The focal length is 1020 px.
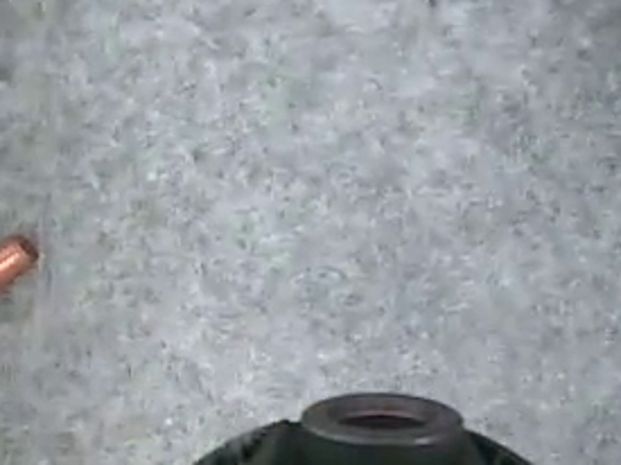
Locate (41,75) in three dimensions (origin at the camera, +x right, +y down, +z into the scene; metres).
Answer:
(-0.069, -0.040, 0.279)

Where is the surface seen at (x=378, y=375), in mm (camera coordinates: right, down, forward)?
(17, 36, 257)

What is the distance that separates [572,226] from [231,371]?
95 mm

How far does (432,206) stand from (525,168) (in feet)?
0.08

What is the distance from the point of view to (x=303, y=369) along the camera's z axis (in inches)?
10.32

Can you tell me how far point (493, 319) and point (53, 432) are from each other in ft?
0.40

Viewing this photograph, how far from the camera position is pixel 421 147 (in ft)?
0.83

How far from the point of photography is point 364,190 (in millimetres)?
256

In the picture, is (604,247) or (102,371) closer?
(604,247)

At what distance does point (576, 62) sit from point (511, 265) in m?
0.05

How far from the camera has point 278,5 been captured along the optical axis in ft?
0.86

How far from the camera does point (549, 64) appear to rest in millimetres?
243

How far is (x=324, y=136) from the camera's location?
10.19 inches

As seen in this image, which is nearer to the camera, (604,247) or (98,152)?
(604,247)

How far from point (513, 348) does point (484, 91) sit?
0.209 ft

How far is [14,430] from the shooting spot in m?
0.28

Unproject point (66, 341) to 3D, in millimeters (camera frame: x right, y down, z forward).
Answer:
(-64, 29, 280)

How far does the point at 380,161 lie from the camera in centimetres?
25.5

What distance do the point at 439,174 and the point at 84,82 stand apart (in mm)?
96

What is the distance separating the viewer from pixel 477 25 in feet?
0.81
